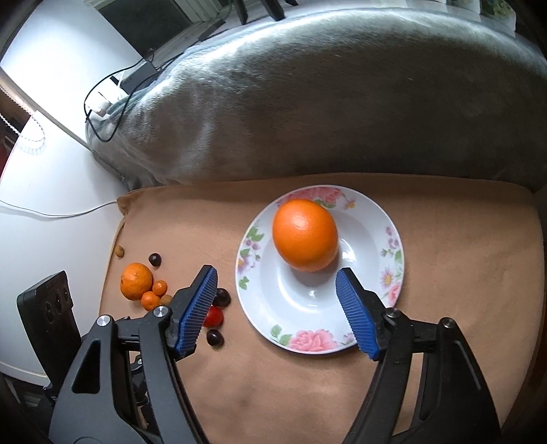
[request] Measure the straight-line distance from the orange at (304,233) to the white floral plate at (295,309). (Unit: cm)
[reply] The distance is about 8.9 centimetres.
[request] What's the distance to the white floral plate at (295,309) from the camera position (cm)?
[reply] The camera is 21.0 centimetres from the white floral plate at (295,309).
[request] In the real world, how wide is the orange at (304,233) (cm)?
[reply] Looks like 6.2 centimetres.
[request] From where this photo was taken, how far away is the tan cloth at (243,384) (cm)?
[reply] 19.8 centimetres, roughly.
